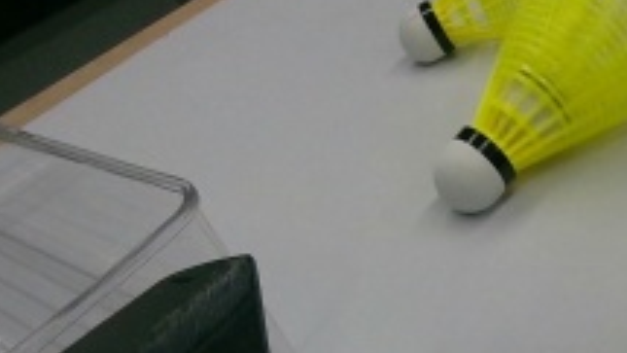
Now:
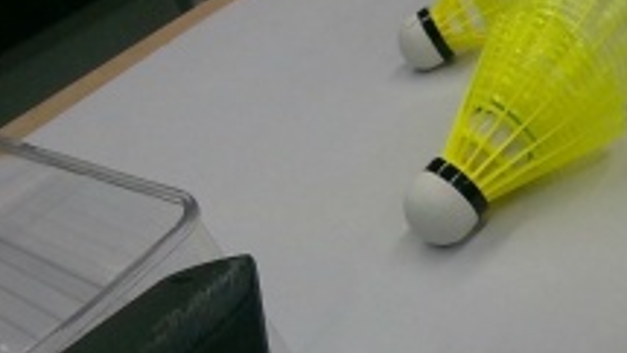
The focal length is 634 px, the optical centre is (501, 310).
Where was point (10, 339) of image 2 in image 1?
[4, 330]
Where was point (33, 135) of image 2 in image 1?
[32, 124]
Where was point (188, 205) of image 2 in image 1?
[187, 194]
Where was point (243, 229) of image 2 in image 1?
[242, 221]
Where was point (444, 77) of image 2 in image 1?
[448, 69]
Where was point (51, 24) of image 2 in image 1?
[47, 16]
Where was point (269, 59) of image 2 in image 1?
[269, 52]
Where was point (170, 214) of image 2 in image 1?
[169, 203]
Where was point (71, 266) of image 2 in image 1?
[67, 258]
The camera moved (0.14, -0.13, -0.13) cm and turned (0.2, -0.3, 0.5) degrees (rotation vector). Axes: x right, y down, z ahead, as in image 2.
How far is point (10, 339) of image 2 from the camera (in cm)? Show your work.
Match in image 1: (4, 330)
Lens distortion: too large to triangulate
Estimated depth: about 24.4 cm
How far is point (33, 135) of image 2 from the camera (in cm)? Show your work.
Match in image 1: (32, 124)
Lens distortion: small
Without the rotation = (32, 124) rotated by (-0.2, 0.3, -0.5) degrees = (36, 131)
Parallax in y = 131 - 135 = -4 px, too small to triangulate
Estimated depth: about 37.5 cm
